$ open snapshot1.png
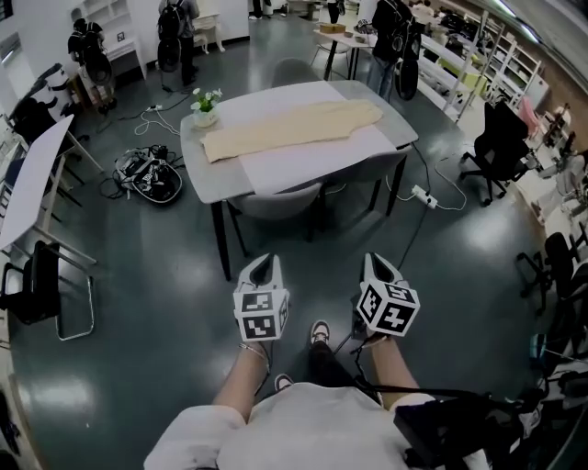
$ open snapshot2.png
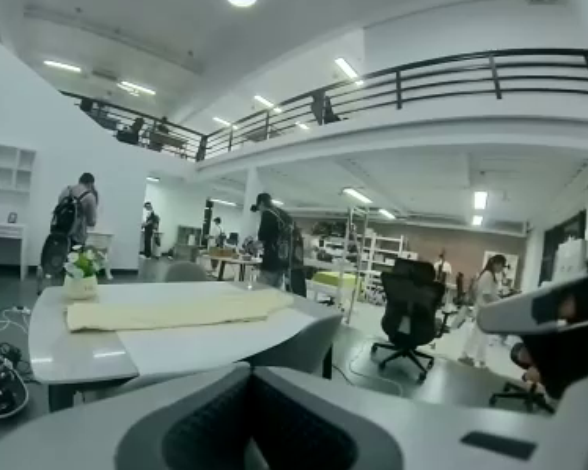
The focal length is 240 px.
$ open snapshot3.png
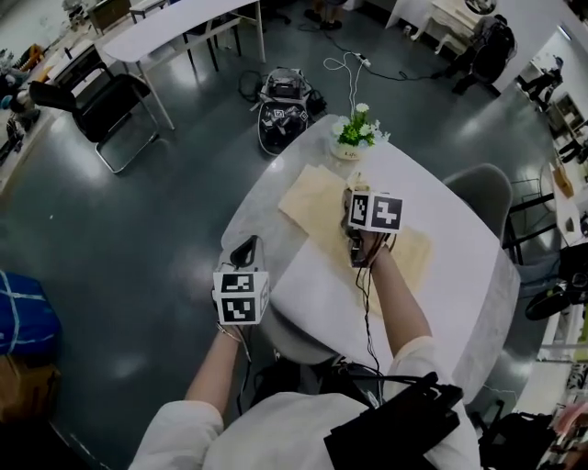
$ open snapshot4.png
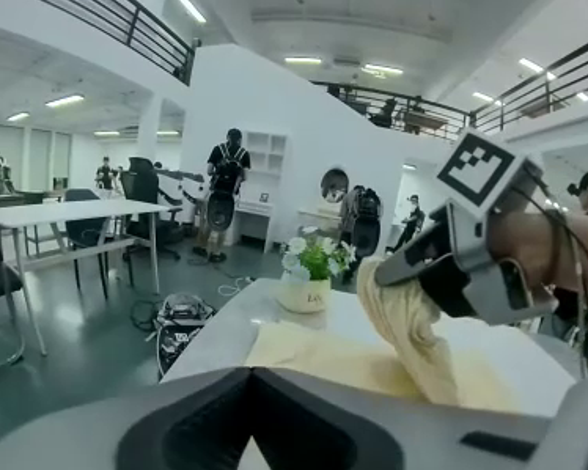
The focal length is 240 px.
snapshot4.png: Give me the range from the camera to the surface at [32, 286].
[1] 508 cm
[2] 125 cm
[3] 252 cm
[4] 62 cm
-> [2]
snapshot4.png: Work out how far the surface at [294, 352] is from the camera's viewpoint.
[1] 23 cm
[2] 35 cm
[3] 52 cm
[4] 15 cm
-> [2]
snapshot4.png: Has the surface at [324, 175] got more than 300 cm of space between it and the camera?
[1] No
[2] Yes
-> [2]
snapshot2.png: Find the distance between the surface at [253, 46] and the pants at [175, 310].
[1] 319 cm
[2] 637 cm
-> [2]
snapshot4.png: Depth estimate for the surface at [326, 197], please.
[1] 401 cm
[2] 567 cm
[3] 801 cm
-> [1]
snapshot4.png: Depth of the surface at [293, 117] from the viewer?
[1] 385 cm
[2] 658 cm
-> [1]
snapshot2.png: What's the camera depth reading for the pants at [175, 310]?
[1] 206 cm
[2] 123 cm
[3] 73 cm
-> [3]
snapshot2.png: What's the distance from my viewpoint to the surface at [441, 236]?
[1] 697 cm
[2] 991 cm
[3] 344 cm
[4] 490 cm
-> [1]
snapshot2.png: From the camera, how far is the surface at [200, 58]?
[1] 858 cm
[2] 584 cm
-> [2]
